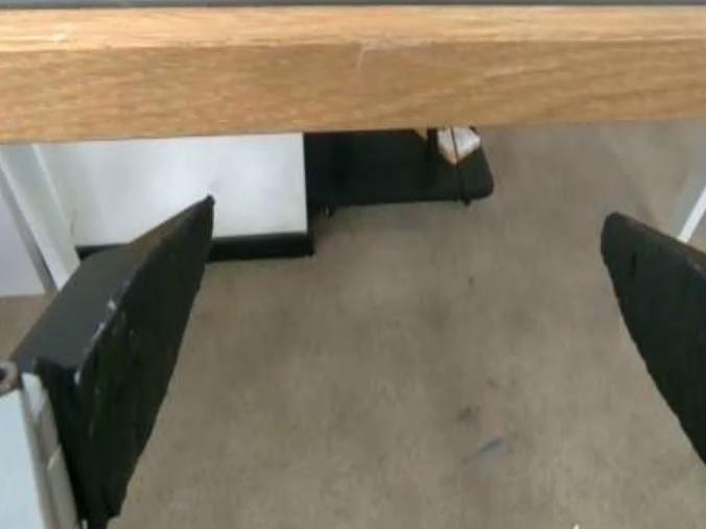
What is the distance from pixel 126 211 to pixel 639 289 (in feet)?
3.53

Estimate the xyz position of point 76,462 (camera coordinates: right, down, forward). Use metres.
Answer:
(-0.042, 0.023, 0.079)

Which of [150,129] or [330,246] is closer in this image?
[150,129]

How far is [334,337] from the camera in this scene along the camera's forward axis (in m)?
1.01

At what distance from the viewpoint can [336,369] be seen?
978 millimetres

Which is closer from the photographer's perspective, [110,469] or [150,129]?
[110,469]

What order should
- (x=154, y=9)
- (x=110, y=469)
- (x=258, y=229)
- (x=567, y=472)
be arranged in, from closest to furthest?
(x=110, y=469) → (x=154, y=9) → (x=567, y=472) → (x=258, y=229)

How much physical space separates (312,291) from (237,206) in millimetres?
205

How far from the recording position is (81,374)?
0.08 metres

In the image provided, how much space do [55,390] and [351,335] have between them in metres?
0.94

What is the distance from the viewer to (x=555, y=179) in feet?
4.15

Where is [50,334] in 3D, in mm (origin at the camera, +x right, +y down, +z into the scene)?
(-49, 8, 84)

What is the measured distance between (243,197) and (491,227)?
0.56 m

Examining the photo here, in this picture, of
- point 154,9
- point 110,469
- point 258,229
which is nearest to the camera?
point 110,469

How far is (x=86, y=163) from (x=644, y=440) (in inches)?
43.24

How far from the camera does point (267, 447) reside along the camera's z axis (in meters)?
0.90

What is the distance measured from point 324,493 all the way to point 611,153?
3.327 feet

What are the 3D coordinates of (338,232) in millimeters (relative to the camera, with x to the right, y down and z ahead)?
(-31, -56, 1157)

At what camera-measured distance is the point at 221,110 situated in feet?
0.44

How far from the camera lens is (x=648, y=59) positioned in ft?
0.45

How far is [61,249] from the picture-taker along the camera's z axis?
39.17 inches

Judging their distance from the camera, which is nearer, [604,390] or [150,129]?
[150,129]

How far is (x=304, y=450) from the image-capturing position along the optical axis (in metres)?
0.90
